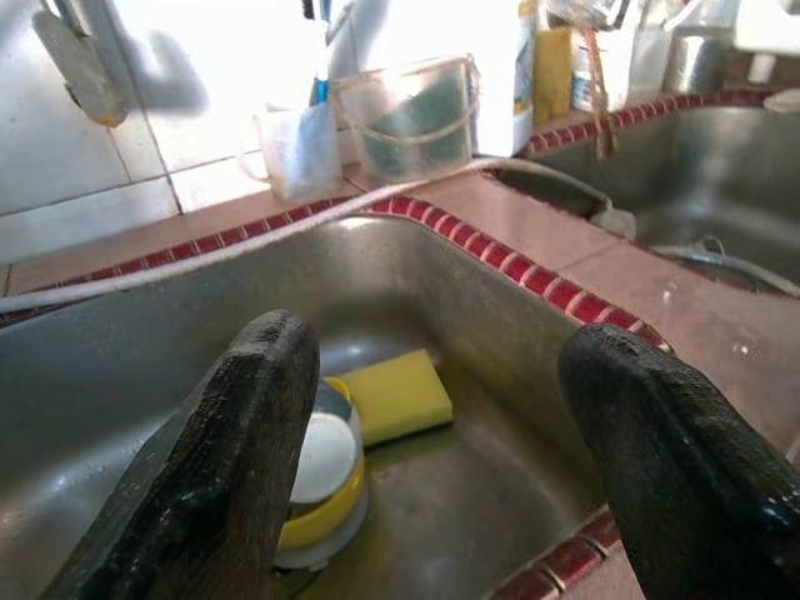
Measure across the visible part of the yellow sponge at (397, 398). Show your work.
Physical span ≈ 6.5 cm
Edge pixels: (386, 362), (408, 433)
Span in the image = √((408 − 386)² + (433 − 362)²) = 74 px
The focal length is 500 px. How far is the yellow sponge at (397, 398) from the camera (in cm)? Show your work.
Distance from the camera = focal length × physical span ÷ span in the image = 500 × 6.5 ÷ 74 = 43.9 cm
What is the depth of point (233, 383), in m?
0.071
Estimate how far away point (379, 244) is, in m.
0.439
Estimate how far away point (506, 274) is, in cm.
33.6
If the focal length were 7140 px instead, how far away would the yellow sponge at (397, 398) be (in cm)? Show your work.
Distance from the camera = focal length × physical span ÷ span in the image = 7140 × 6.5 ÷ 74 = 627.2 cm
